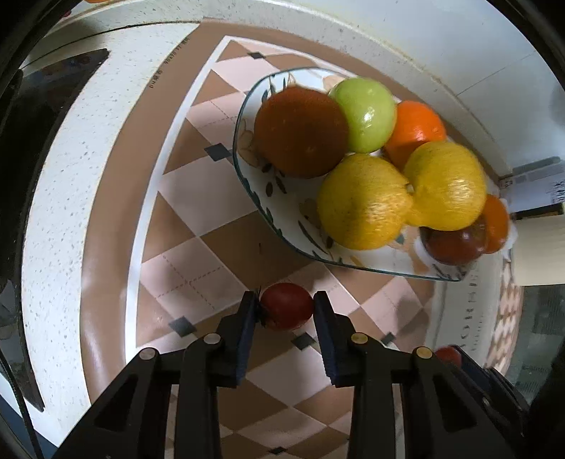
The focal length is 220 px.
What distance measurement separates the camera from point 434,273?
0.15m

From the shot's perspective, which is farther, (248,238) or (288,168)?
(248,238)

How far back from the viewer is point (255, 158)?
126 mm

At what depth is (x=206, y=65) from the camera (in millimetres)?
148

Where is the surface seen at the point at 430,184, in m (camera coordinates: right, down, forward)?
(0.084, -0.027, 0.103)

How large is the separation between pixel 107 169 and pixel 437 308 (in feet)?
1.07

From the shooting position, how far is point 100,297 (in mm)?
106

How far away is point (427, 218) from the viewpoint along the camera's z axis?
0.11 m

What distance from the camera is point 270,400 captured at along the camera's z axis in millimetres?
127

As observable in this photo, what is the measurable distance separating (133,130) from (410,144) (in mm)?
211

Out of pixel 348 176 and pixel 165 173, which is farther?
pixel 165 173

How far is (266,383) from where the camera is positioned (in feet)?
0.42

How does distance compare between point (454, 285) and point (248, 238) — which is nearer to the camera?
point (248, 238)

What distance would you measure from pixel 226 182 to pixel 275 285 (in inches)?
2.91

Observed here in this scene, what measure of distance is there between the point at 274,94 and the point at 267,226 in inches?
3.25

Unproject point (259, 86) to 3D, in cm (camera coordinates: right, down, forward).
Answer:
(-1.6, -9.8, 12.6)

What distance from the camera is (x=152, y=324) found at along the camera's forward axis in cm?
11.5

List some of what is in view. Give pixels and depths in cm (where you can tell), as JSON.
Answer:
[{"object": "small red tomato", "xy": [287, 306], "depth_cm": 10.9}, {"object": "dark hob", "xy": [18, 140]}, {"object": "patterned plate", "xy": [268, 197], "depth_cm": 12.3}, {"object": "white speckled counter", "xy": [68, 183]}]
